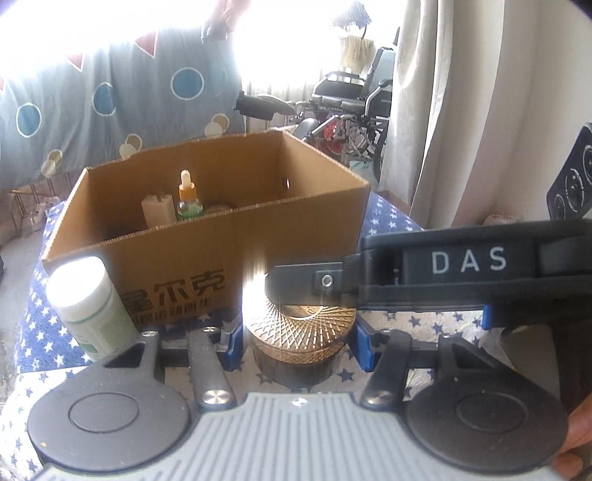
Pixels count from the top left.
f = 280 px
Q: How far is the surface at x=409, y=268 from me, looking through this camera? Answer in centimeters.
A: 6.8
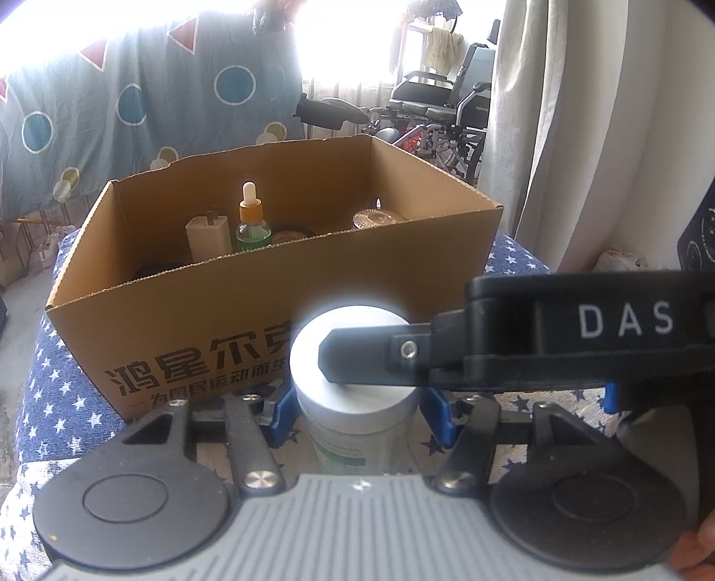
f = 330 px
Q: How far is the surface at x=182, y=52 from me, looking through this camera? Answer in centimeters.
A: 111.8
